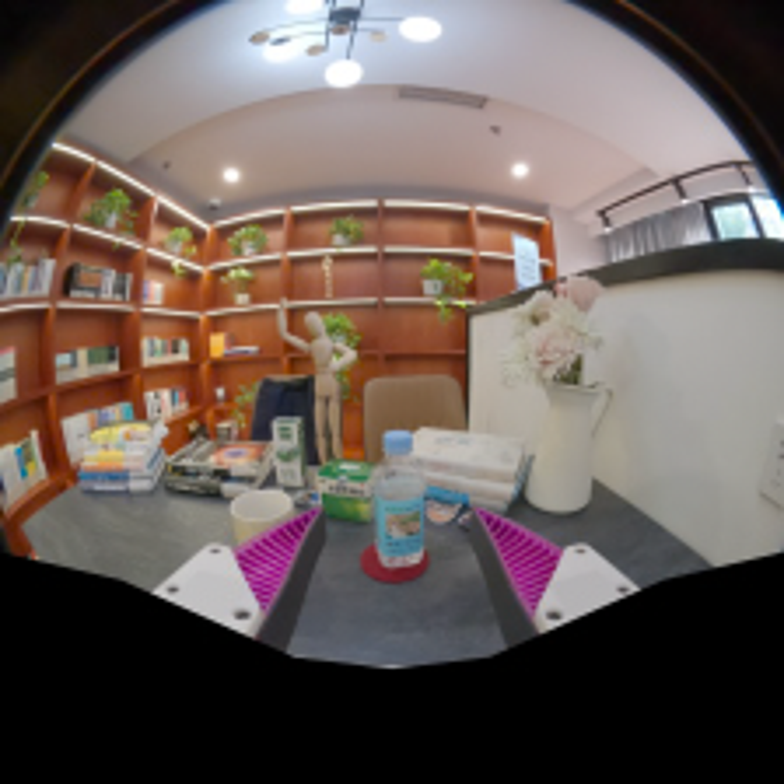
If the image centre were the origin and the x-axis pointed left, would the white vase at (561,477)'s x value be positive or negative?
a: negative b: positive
a
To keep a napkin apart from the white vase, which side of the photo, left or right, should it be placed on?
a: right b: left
b
